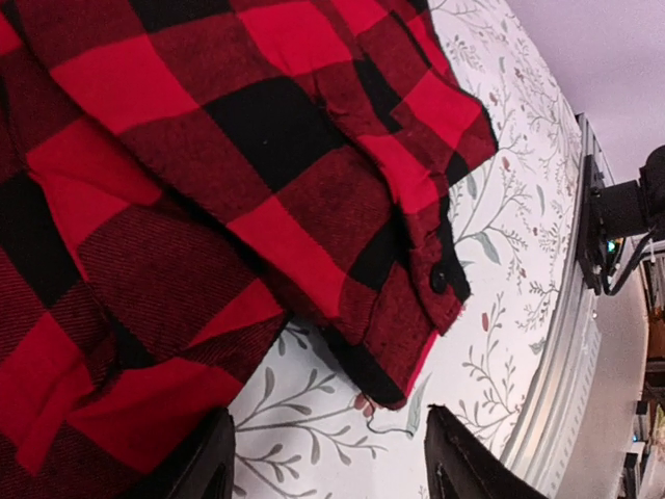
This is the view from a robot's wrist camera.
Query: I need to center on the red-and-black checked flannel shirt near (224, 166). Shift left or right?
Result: left
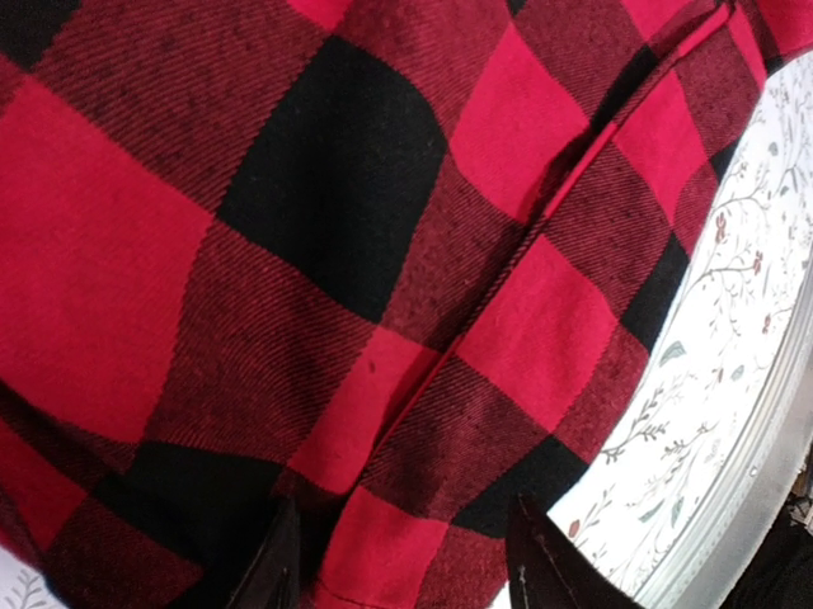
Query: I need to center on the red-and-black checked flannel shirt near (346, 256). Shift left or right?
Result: left
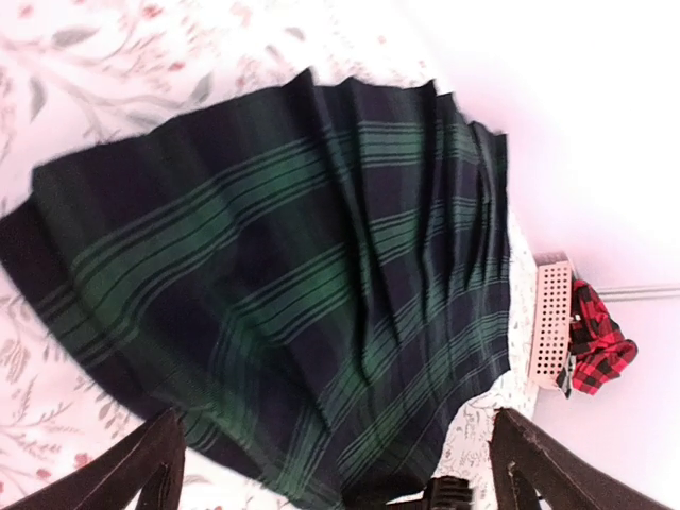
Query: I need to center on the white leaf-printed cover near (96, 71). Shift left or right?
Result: left
